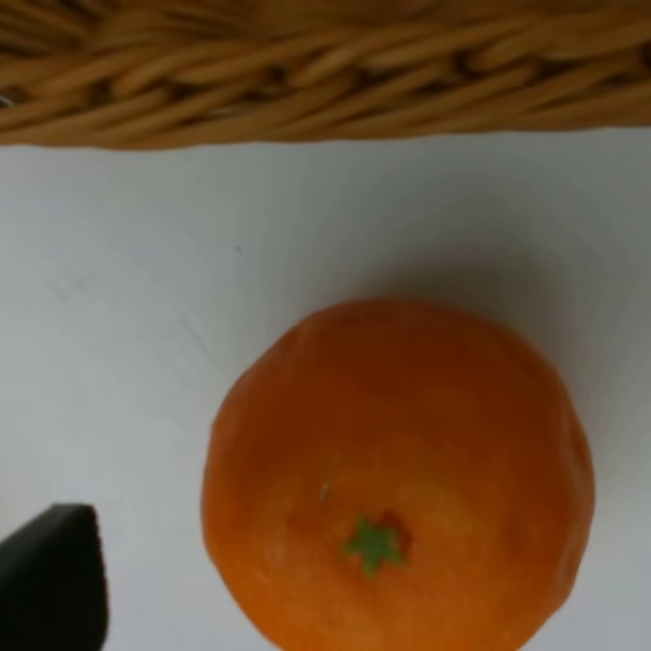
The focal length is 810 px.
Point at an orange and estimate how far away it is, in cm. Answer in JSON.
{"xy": [396, 476], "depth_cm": 13.6}
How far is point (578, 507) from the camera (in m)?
0.147
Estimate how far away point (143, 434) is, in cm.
19.4
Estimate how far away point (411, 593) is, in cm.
14.0
